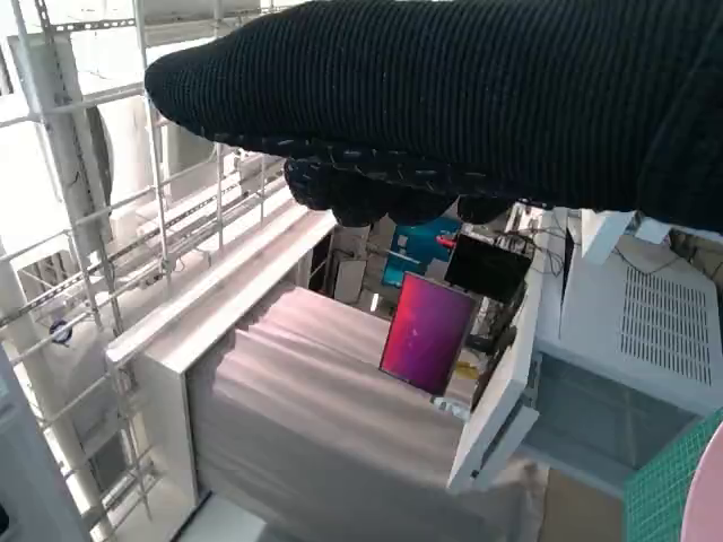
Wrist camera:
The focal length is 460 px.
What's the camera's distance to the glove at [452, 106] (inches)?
Depth: 2.6 inches.
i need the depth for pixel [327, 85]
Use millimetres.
Approximately 71 millimetres.
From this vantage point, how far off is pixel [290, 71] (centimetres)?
About 7.3 centimetres.
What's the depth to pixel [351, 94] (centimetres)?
It's about 7.0 centimetres away.
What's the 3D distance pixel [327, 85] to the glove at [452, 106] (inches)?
0.8 inches or so.
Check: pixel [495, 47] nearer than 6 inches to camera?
Yes
